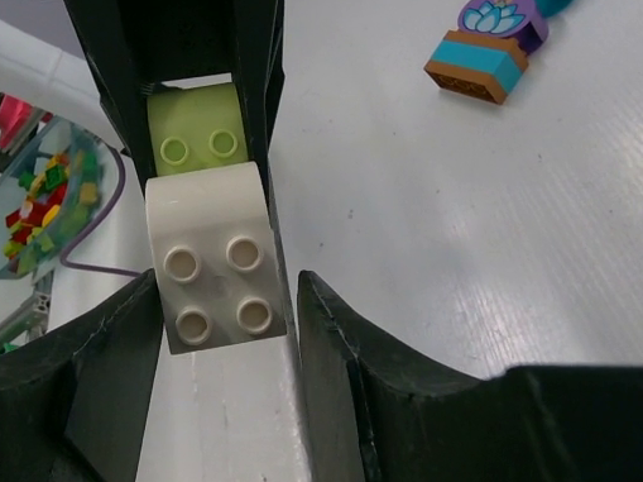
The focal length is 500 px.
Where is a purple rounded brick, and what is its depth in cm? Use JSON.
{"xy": [504, 15], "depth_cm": 37.7}
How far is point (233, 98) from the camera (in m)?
0.17
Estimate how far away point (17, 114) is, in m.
1.34
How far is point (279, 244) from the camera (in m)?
0.51
